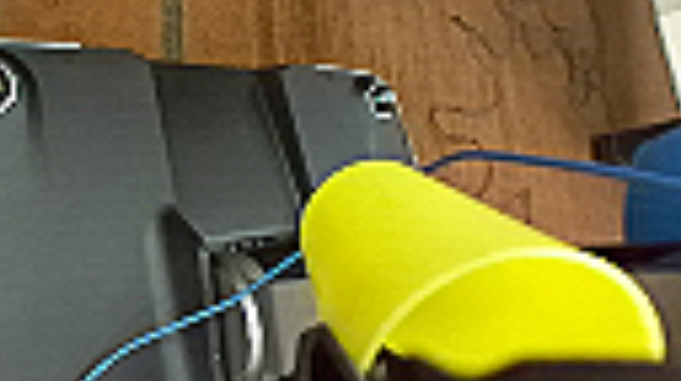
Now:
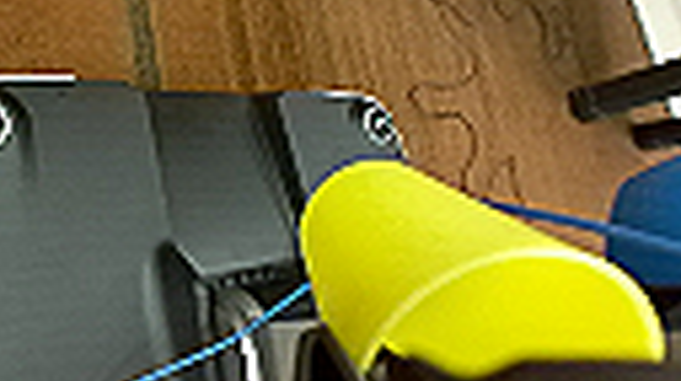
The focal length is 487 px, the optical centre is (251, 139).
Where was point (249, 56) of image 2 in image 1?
[275, 52]
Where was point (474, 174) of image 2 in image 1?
[486, 202]
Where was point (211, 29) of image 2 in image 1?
[240, 21]
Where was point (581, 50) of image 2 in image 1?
[608, 98]
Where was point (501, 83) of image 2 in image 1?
[523, 117]
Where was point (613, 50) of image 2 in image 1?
[643, 103]
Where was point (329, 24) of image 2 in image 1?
[356, 34]
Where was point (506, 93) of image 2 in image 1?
[527, 128]
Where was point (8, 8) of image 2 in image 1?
out of view
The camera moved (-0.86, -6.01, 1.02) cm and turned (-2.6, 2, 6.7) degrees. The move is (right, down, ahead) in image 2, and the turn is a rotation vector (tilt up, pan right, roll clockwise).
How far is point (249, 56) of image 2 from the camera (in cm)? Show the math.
Same point in image 1: (275, 52)
Lens distortion: small
With the camera's turn undone = (275, 52) rotated by (2.6, -2, -6.7) degrees = (246, 28)
Disparity in y = 28 - 56 = -28 px
Pixels from centre = 28 - 139 = -111 px
Depth = (focal length * move down - pixels from centre * move ahead) / disparity = (487 * (-6.01) - (-111) * 1.02) / (-28) = (-2926.87 - (-113.22)) / (-28) = -2813.65 / (-28) = 100.5 cm
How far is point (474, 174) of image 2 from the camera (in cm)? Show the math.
Same point in image 1: (486, 202)
Lens distortion: small
With the camera's turn undone = (486, 202) rotated by (2.6, -2, -6.7) degrees = (469, 153)
Disparity in y = 153 - 174 = -21 px
Pixels from centre = 153 - 139 = 14 px
Depth = (focal length * move down - pixels from centre * move ahead) / disparity = (487 * (-6.01) - 14 * 1.02) / (-21) = (-2926.87 - 14.28) / (-21) = -2941.15 / (-21) = 140.1 cm
